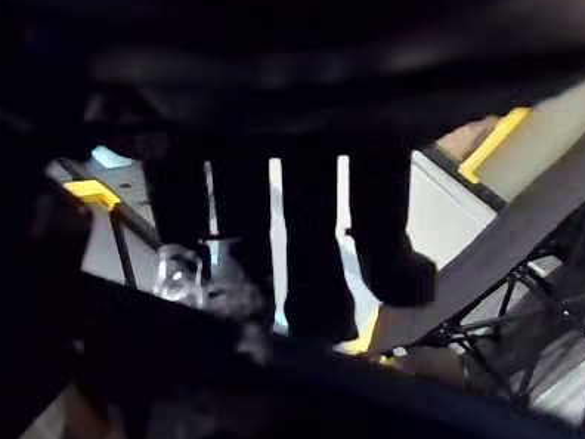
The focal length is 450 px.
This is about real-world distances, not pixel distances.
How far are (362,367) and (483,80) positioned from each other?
48mm

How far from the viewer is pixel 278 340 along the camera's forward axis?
81mm

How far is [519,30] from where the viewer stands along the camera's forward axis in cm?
5.5

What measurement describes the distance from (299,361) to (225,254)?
0.117 ft

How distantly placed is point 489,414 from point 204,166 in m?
0.072

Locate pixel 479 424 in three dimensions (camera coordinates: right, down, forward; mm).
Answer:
(30, 33, 73)

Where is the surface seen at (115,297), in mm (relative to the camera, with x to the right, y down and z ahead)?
(-28, 13, 68)

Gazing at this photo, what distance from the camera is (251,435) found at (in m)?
0.072

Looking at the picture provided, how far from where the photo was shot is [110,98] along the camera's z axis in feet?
0.179

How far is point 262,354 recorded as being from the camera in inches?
3.09

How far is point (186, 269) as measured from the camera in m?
0.106

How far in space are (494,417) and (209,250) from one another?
0.219ft

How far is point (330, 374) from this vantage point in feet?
0.253

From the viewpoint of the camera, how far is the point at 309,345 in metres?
0.082

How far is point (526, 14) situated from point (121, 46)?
0.144 feet

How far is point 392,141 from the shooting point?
0.083 m

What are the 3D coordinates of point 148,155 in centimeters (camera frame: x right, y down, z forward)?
(-2.4, -1.1, 7.5)
